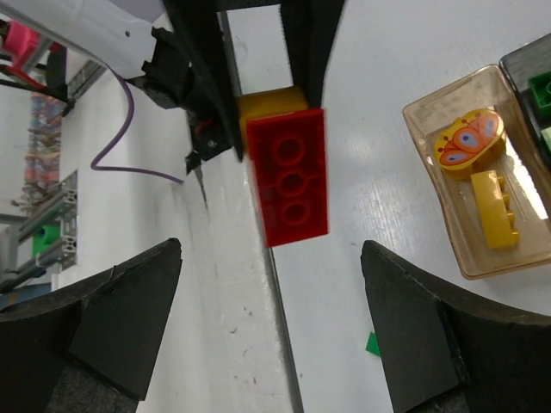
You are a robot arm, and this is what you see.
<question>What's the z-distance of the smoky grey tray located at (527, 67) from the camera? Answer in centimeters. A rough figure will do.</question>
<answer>approx. 28 cm</answer>
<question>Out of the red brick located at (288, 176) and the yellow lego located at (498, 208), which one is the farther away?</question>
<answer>the yellow lego</answer>
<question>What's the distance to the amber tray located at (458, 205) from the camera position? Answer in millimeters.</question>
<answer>approx. 325 mm</answer>
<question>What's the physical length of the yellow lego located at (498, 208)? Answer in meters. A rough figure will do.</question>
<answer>approx. 0.07 m</answer>
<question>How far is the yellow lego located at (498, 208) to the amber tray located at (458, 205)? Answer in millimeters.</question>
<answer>approx. 49 mm</answer>
